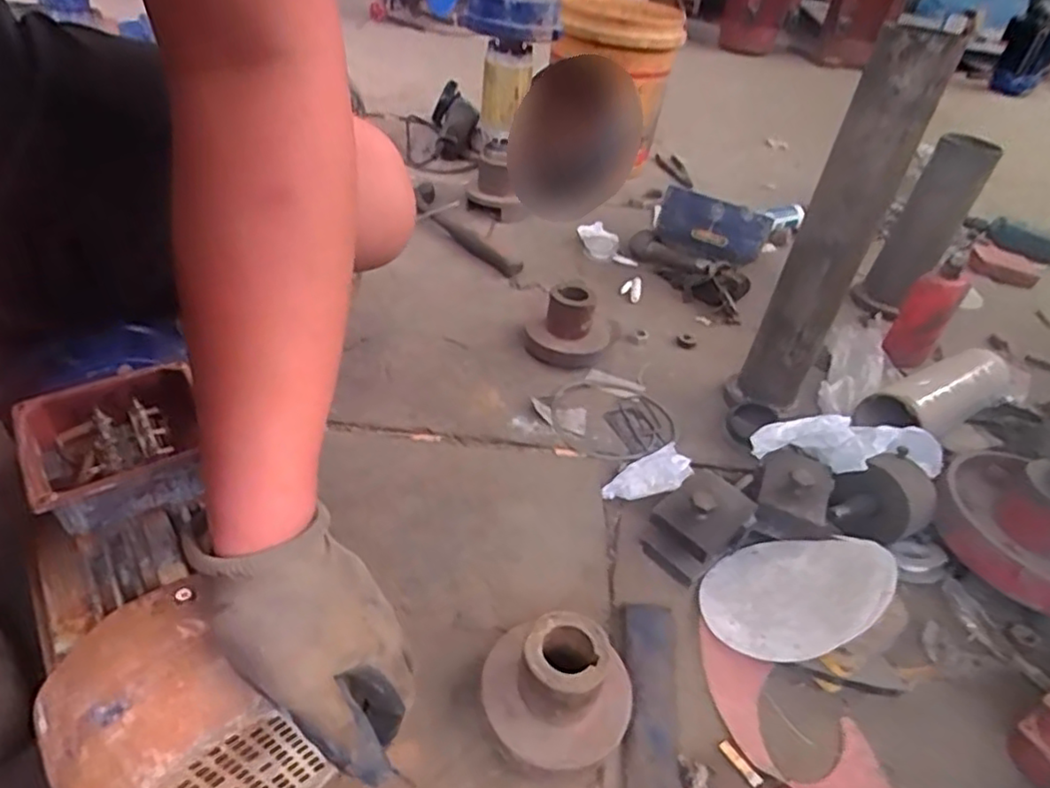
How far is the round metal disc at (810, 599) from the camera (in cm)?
60.3
